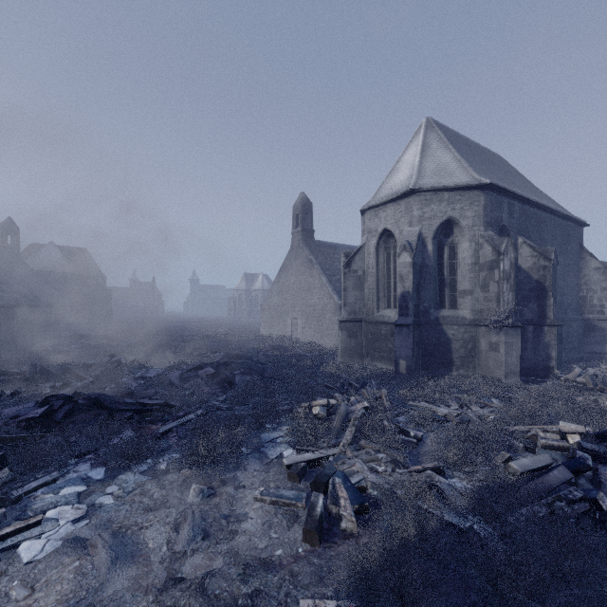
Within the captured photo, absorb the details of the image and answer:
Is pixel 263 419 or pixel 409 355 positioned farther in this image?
pixel 409 355

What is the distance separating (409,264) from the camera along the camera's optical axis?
1124cm

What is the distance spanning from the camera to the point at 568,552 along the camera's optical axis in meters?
3.14

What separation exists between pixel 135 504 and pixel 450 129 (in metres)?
19.1

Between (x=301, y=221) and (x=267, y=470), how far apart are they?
916 inches

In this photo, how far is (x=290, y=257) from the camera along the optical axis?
27516mm

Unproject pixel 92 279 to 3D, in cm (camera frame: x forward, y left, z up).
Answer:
(4778, 3322, 381)

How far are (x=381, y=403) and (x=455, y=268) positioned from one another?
704 cm

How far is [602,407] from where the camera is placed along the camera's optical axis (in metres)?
7.48

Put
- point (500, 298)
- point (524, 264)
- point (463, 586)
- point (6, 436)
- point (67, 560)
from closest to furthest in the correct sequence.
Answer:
point (463, 586)
point (67, 560)
point (6, 436)
point (500, 298)
point (524, 264)

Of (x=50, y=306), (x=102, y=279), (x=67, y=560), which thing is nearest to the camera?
(x=67, y=560)

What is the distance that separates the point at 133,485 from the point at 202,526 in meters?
1.59

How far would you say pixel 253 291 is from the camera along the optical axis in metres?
78.8

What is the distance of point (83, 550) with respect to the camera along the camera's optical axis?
11.4 ft

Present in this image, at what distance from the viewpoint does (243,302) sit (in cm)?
7888

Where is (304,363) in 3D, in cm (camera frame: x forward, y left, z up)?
(1426, -7, -283)

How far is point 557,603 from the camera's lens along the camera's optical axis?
251 cm

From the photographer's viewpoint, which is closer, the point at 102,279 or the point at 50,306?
the point at 50,306

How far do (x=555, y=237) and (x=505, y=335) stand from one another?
8406mm

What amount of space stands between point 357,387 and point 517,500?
5.24 m

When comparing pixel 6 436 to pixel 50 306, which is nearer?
pixel 6 436

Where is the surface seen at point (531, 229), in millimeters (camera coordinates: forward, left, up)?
(13750, -10334, 3330)

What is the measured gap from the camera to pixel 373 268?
13906mm
